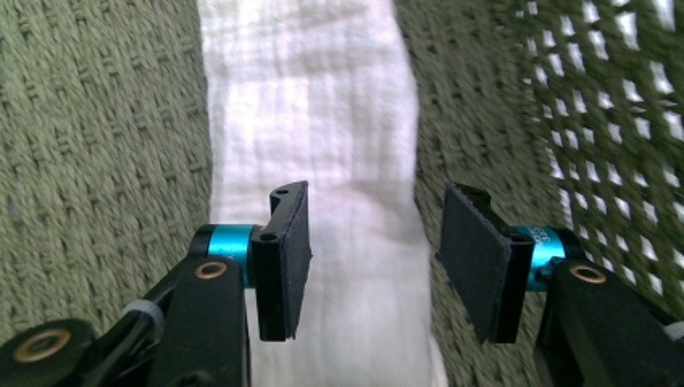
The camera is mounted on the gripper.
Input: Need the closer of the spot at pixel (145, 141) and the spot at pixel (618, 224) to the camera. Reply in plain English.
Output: The closer one is the spot at pixel (618, 224).
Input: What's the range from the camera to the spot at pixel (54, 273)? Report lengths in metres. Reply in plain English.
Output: Depth: 0.141 metres.
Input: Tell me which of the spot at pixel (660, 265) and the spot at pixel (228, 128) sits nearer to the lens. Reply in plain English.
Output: The nearer one is the spot at pixel (660, 265).
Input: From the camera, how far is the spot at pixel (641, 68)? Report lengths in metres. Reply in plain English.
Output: 0.097 metres or so.
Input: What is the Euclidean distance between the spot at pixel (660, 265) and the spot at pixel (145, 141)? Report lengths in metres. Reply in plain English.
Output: Estimated: 0.188 metres.
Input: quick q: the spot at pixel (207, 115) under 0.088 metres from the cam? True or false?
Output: False
